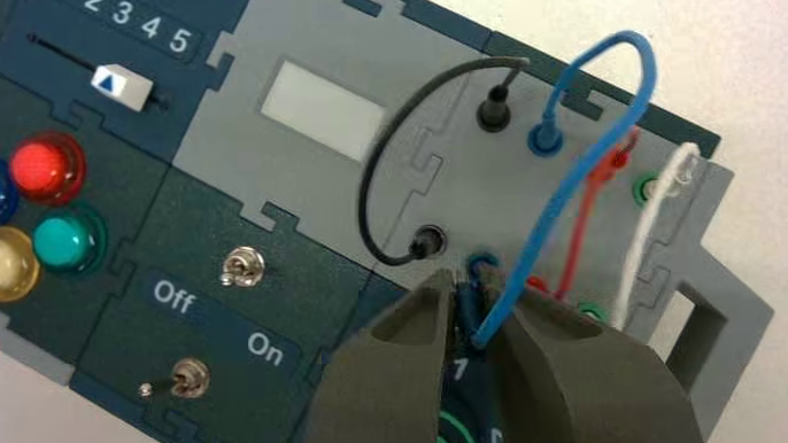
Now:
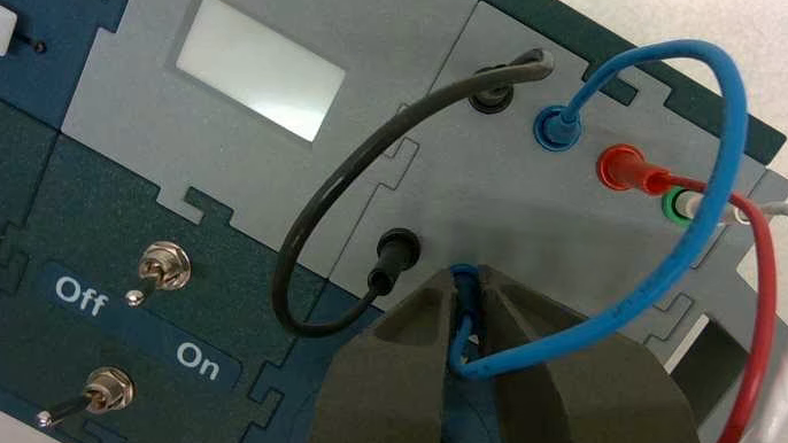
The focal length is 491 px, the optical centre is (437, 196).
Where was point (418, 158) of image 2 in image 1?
[442, 169]
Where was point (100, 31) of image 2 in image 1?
[208, 91]
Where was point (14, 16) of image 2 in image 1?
[151, 83]
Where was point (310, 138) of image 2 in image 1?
[359, 158]
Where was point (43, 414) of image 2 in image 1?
[144, 386]
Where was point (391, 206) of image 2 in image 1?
[423, 207]
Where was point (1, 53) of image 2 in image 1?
[138, 109]
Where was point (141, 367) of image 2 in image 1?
[218, 358]
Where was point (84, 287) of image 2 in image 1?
[177, 289]
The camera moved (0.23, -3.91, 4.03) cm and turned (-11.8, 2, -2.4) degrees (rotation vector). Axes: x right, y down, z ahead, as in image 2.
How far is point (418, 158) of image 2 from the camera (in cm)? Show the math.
In image 1: (442, 169)
Lens distortion: small
With the camera's turn undone = (442, 169) rotated by (11.8, -2, 2.4) degrees = (428, 65)
Shift in y = 65 - 158 = -93 px
Pixels from centre = 65 - 196 = -131 px
Depth = (focal length · move down - pixels from centre · move ahead) / shift = (491 · (-3.91) - (-131) · 4.03) / (-93) = (-1919.81 - (-527.93)) / (-93) = -1391.88 / (-93) = 15.0 cm
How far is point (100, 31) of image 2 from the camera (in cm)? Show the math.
In image 1: (208, 91)
Lens distortion: small
With the camera's turn undone = (208, 91) rotated by (11.8, -2, 2.4) degrees = (176, -35)
Shift in x = 176 - 100 = 76 px
Pixels from centre = 176 - 437 = -261 px
Depth = (focal length · move right - pixels from centre · move ahead) / shift = (491 · 0.23 - (-261) · 4.03) / 76 = (112.93 - (-1051.83)) / 76 = 1164.76 / 76 = 15.3 cm
